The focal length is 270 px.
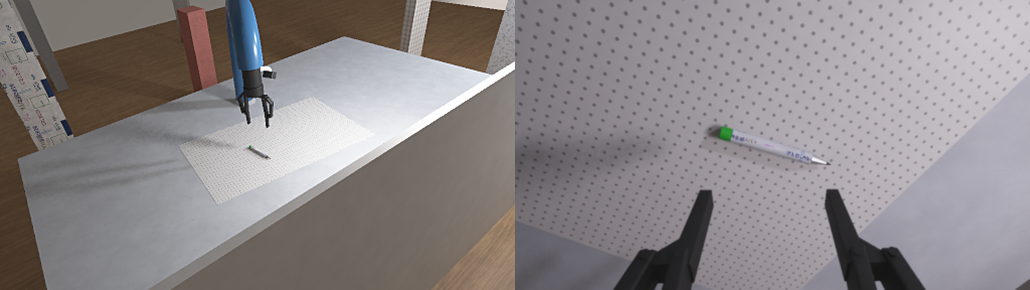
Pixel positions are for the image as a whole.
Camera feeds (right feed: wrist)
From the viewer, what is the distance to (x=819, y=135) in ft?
0.861

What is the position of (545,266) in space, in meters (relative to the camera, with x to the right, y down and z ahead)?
(-0.284, 0.151, 0.341)

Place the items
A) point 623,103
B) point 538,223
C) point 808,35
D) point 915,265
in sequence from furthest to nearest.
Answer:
point 915,265, point 538,223, point 623,103, point 808,35

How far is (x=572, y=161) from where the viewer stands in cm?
26.9

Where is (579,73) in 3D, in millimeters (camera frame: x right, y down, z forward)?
(-163, -60, 229)

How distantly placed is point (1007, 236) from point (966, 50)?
0.834 ft

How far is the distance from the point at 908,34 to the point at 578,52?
268 mm

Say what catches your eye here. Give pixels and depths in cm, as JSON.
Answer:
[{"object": "marker", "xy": [769, 146], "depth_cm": 25.4}]

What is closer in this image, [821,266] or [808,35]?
[808,35]

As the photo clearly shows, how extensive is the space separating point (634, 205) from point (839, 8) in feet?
0.913

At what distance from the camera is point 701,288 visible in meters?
0.370

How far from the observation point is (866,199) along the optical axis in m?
0.302

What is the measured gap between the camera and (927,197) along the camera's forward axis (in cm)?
30.3

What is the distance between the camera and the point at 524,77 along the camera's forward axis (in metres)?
0.230

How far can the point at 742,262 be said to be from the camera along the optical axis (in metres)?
0.346

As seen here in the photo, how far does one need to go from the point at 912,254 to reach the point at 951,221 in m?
0.065

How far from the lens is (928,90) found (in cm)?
24.4

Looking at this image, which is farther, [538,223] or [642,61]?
[538,223]
